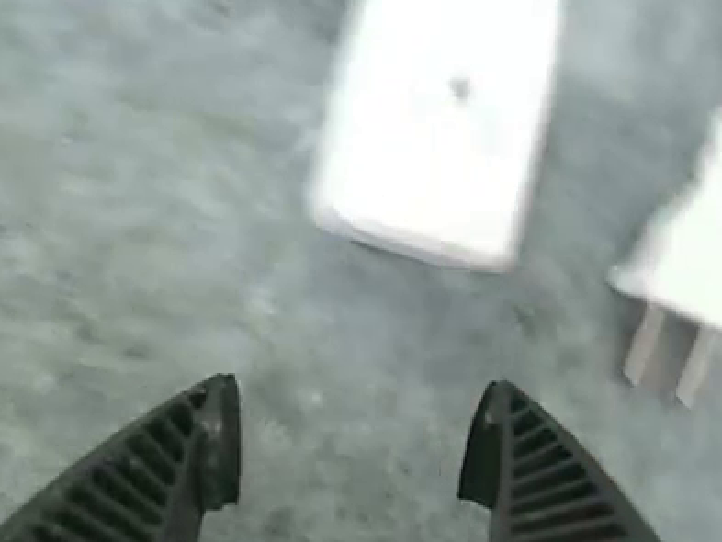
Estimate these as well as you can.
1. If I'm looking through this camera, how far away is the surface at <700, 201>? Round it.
Approx. 15 centimeters
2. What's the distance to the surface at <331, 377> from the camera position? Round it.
Approx. 14 centimeters
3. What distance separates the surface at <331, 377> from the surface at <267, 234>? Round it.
Approx. 3 centimeters
